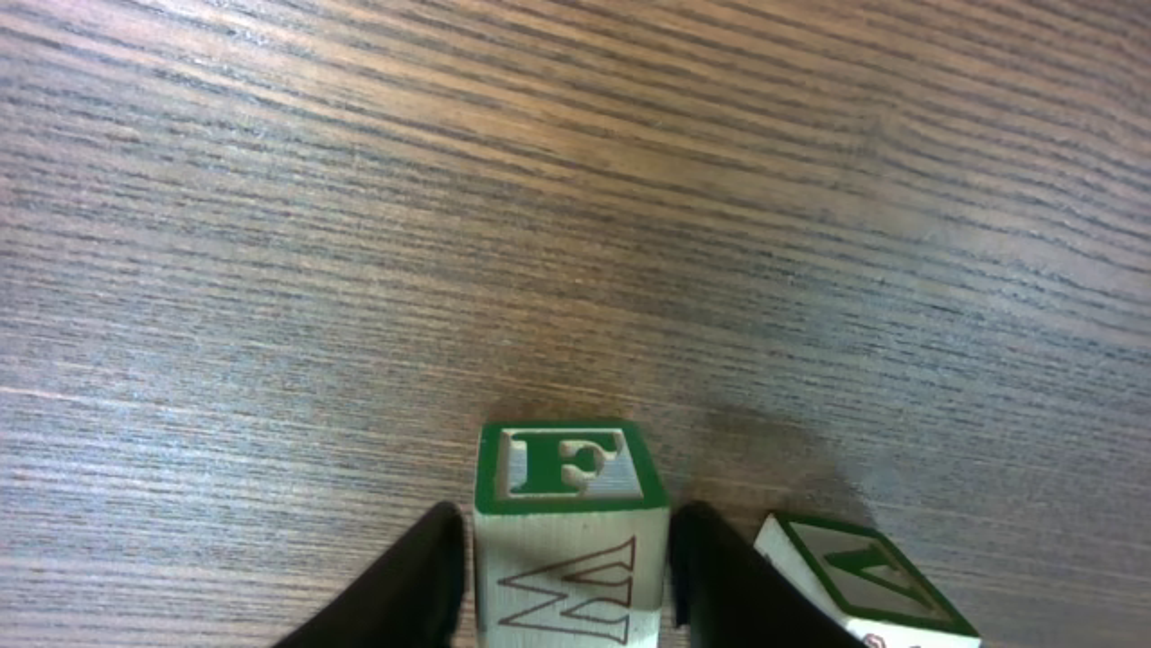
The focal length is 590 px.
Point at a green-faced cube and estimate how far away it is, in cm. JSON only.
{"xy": [569, 492], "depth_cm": 9.1}
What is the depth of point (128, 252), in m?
0.10
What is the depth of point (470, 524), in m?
0.12
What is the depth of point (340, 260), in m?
0.10
